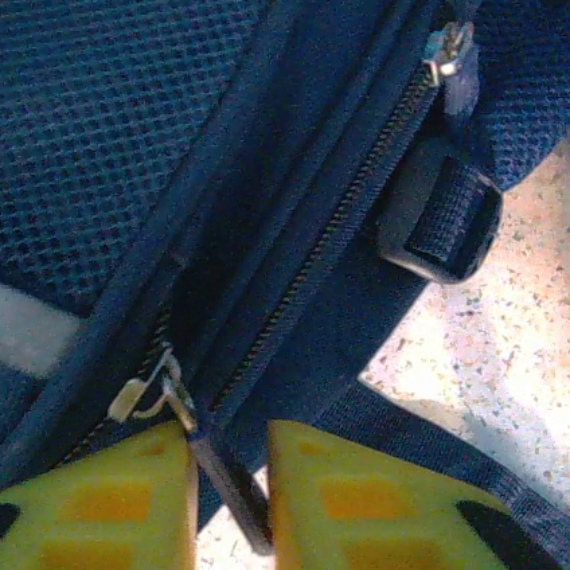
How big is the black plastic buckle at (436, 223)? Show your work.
Real size ≈ 3.1 cm
Opposite edges: (414, 271), (468, 160)
Size in pixels = √((468 − 414)² + (271 − 160)²) = 123 px
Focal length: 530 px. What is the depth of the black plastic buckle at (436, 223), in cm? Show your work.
Depth = focal length × real size / size in pixels = 530 × 3.1 / 123 = 13.4 cm
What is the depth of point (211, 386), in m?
0.10
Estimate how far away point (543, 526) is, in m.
0.18
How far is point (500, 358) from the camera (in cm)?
19.1
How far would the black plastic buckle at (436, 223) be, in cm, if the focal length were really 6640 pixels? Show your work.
Depth = focal length × real size / size in pixels = 6640 × 3.1 / 123 = 167.3 cm
